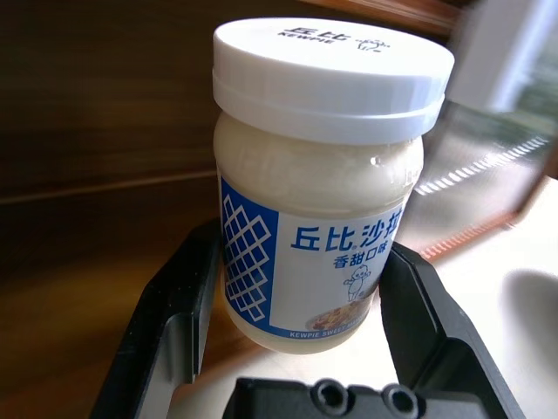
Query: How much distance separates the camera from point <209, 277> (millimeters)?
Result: Its depth is about 85 millimeters.
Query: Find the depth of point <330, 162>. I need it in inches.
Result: The depth is 2.7 inches.
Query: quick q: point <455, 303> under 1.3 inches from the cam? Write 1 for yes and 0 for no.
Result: 0
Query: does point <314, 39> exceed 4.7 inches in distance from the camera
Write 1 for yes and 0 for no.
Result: 0
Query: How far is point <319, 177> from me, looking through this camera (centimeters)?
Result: Close to 6.9 centimeters.
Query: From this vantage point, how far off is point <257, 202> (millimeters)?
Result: Roughly 75 millimeters from the viewpoint.
